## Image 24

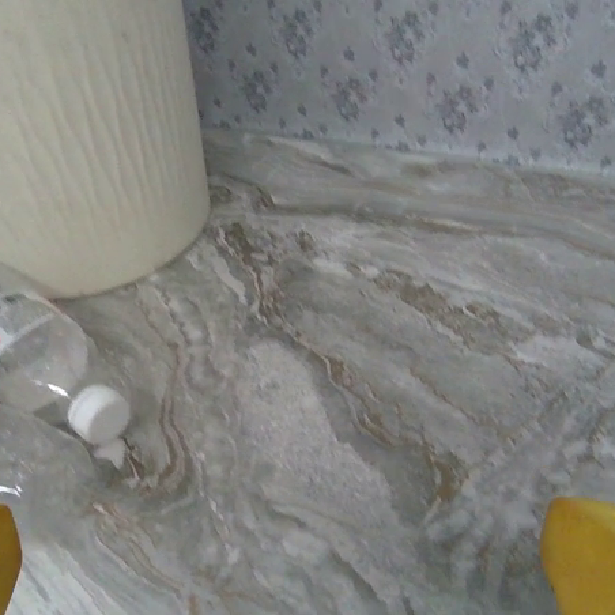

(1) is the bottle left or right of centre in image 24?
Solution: Left
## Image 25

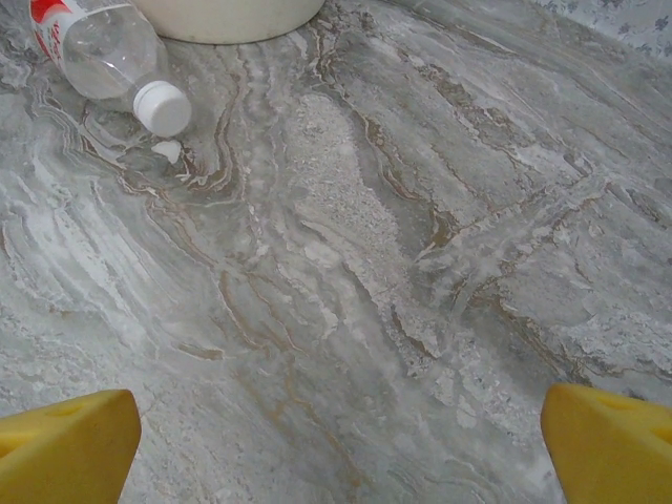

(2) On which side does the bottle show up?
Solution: Left
